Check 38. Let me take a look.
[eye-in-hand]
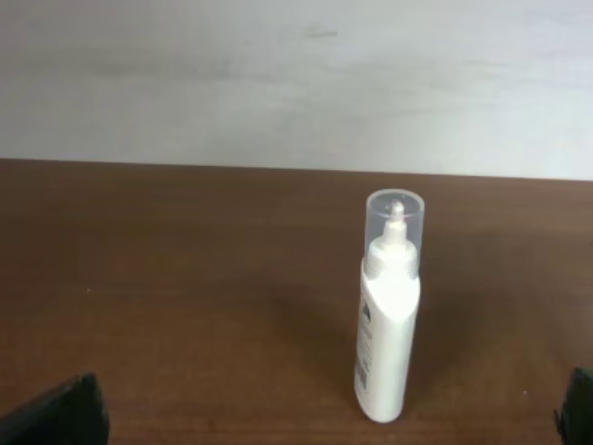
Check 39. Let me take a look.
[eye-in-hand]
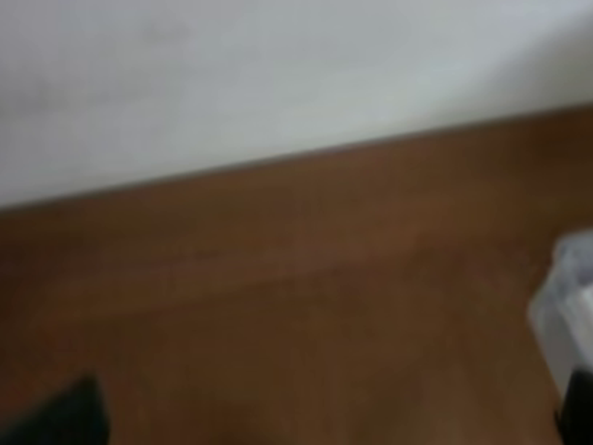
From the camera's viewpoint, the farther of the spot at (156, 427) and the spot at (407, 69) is the spot at (407, 69).
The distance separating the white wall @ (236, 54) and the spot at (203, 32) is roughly 35mm.
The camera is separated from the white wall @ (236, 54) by 426mm.
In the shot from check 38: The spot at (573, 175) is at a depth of 592mm.
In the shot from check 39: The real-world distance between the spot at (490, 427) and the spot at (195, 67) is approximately 396mm.
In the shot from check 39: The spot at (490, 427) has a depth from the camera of 365mm.
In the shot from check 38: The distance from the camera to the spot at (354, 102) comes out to 578mm.
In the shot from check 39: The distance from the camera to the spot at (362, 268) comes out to 450mm.
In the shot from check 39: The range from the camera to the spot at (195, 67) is 431mm.
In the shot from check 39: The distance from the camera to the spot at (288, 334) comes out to 422mm.
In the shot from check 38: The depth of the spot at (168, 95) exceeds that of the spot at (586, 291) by 208mm.
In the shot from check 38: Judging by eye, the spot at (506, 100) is 556mm from the camera.
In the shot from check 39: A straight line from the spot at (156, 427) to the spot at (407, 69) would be 401mm long.
